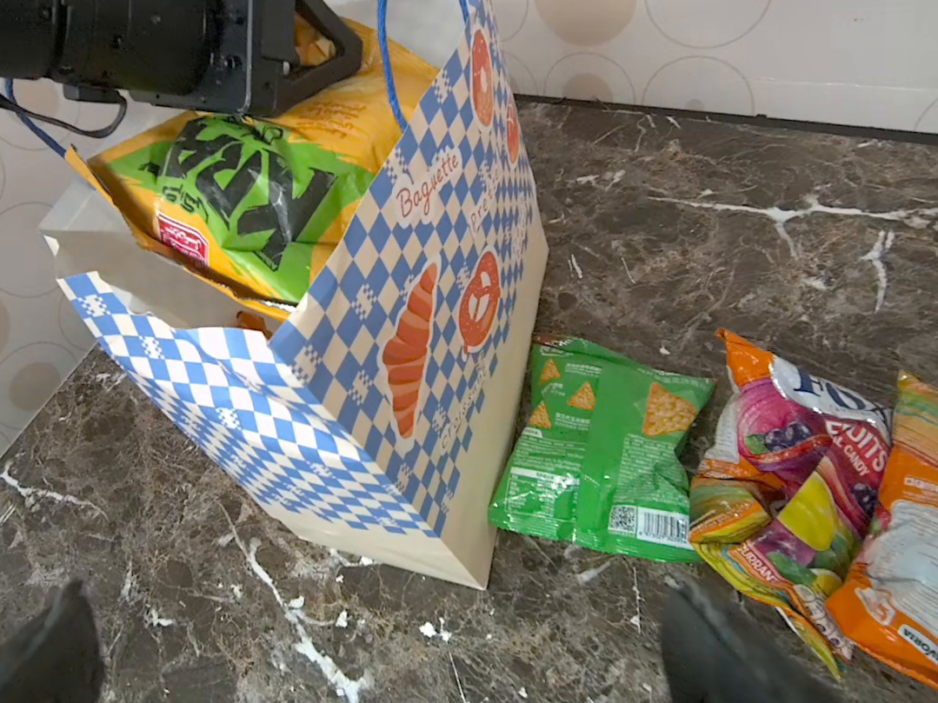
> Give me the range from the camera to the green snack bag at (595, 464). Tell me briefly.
About 364 millimeters from the camera.
